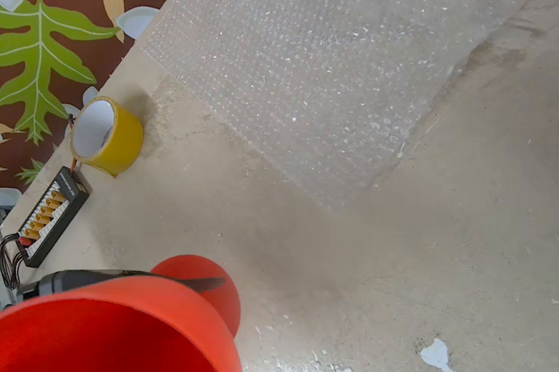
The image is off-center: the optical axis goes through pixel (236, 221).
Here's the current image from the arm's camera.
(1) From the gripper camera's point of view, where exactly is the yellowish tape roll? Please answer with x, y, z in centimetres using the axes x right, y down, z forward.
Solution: [-16.0, -10.2, 44.0]
